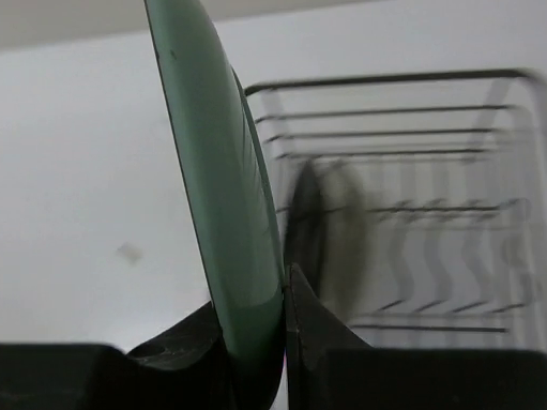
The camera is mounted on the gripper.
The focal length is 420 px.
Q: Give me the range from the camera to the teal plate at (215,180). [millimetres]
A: It's 87 millimetres away.
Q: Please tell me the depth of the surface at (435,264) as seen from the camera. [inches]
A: The surface at (435,264) sits about 15.1 inches away.
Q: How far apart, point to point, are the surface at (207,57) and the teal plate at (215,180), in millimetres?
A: Looks like 26 millimetres.
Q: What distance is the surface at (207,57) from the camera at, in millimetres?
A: Estimated at 89 millimetres.
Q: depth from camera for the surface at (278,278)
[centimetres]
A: Maybe 10.7 centimetres.
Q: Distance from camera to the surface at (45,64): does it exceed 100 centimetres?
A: no
